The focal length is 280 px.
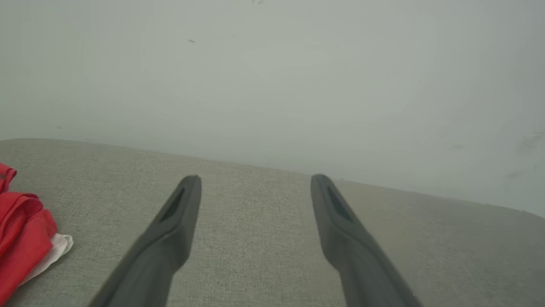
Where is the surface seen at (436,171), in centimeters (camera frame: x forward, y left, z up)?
(70.1, -41.0, -4.5)

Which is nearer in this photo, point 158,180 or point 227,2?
point 158,180

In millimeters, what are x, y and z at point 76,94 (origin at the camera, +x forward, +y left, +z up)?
(551, 397, 121)

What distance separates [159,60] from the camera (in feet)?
1.759

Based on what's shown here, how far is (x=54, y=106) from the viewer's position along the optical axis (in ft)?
1.829

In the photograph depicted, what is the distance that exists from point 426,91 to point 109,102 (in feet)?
2.189

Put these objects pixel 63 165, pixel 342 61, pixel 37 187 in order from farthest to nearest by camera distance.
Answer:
1. pixel 342 61
2. pixel 63 165
3. pixel 37 187

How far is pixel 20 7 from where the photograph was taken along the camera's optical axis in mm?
476

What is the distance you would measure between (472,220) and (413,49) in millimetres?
343

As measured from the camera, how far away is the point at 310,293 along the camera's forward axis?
26.5 cm

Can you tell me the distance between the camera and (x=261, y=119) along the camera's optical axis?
1.982 feet

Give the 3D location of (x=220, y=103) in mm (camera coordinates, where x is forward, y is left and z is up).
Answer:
(581, 110, 103)

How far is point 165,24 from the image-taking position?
0.511 meters

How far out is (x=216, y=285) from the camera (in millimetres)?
249

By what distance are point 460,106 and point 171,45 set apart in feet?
2.062

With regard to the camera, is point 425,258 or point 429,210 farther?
point 429,210

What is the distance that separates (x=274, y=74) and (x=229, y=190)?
0.920 feet

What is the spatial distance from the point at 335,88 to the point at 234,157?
265 mm

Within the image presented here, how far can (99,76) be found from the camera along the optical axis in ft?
1.770

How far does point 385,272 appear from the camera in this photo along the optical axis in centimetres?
6.5

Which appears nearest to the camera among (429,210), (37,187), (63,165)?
(37,187)

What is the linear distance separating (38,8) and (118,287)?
638mm

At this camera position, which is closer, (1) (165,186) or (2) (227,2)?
(1) (165,186)
